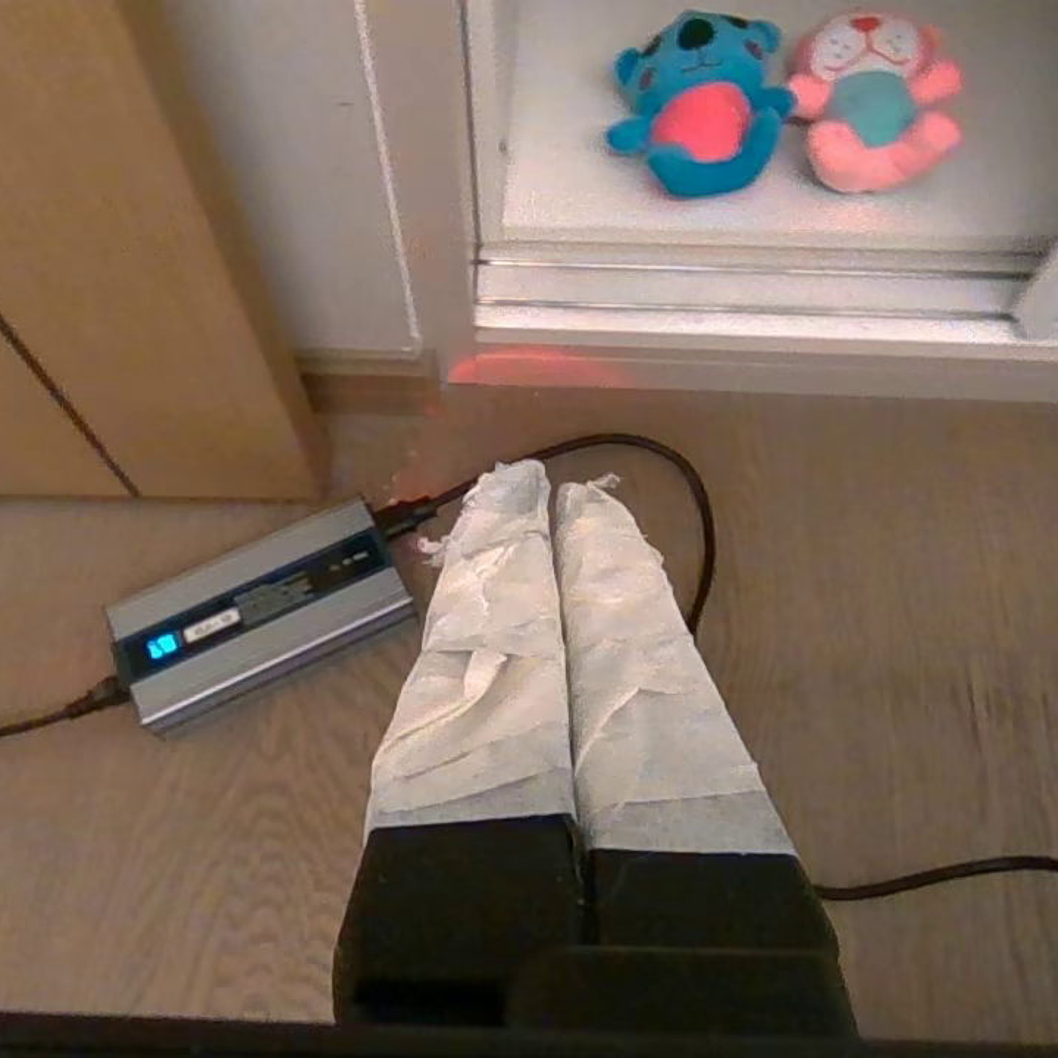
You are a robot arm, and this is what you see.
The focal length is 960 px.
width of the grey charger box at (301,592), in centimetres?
Approximately 11.0 centimetres.
